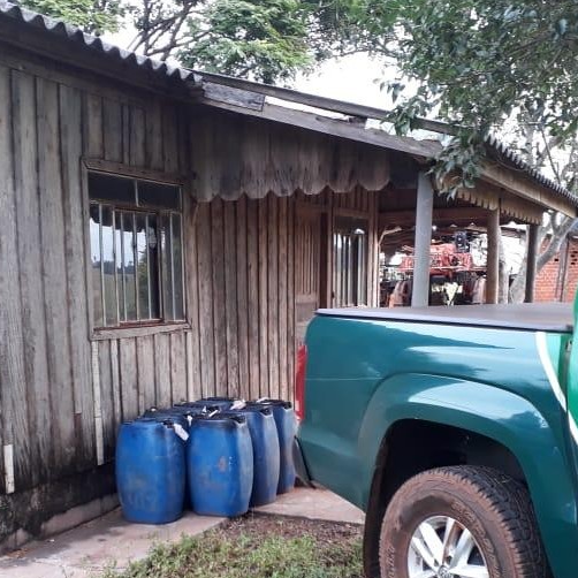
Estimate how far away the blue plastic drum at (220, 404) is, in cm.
702.0
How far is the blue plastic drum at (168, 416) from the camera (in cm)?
655.1
